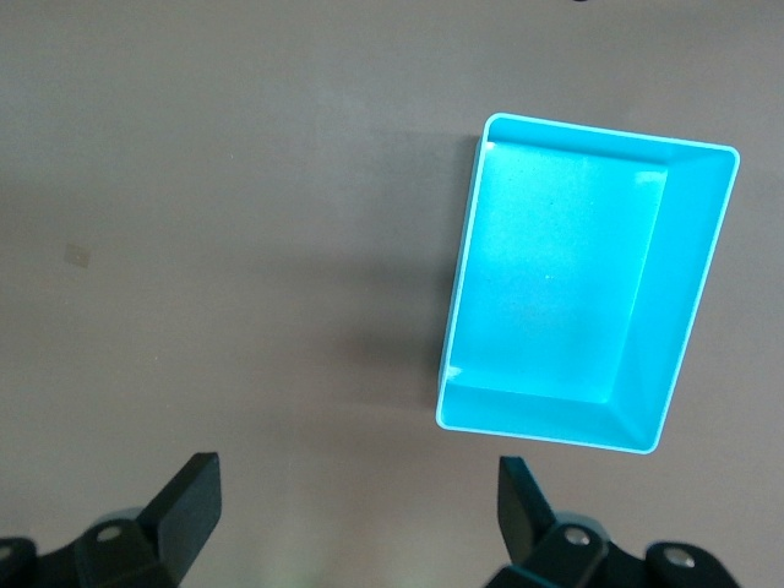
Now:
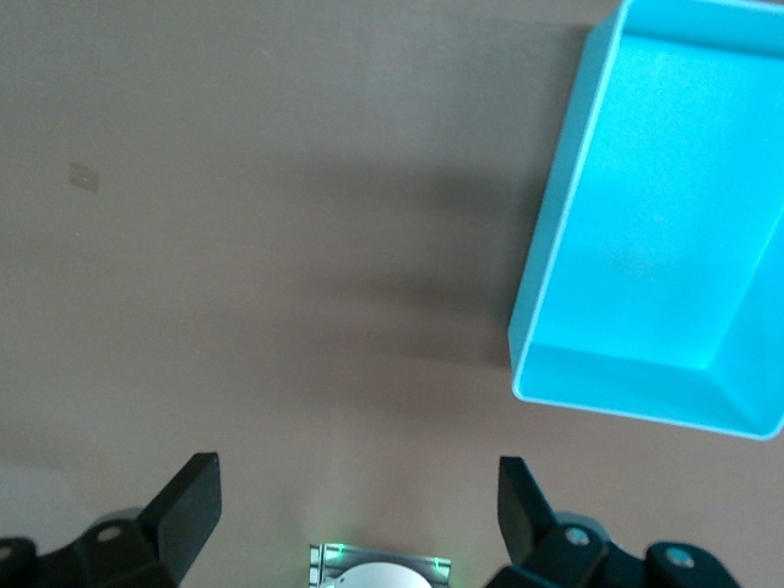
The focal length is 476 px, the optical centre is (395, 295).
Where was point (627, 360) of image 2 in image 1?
[540, 398]
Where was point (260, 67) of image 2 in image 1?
[228, 168]
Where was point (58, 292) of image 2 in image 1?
[43, 354]
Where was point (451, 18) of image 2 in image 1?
[375, 132]
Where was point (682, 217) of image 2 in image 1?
[568, 276]
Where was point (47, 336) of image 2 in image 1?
[28, 396]
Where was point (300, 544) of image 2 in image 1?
out of view
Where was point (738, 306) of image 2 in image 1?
[623, 348]
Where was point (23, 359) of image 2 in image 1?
[2, 420]
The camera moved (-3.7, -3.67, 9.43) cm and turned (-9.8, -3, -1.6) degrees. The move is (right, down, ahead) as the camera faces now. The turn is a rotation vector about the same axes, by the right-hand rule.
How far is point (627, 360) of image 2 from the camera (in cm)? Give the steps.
In image 1: (540, 398)
Lens distortion: small
With the camera's turn undone = (540, 398) rotated by (9.8, 3, 1.6) degrees = (562, 320)
Disparity in x = 562 - 627 = -65 px
Pixels from centre = 562 - 395 = 167 px
Depth = (focal length * move right - pixels from centre * move ahead) / disparity = (476 * (-3.7) - 167 * 9.43) / (-65) = (-1761.2 - 1574.81) / (-65) = -3336.01 / (-65) = 51.3 cm
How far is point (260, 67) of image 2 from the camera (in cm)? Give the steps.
In image 1: (228, 168)
Lens distortion: small
With the camera's turn undone = (228, 168) rotated by (9.8, 3, 1.6) degrees = (251, 74)
Disparity in x = 251 - 260 = -9 px, too small to triangulate
Estimated depth ≈ 42.6 cm
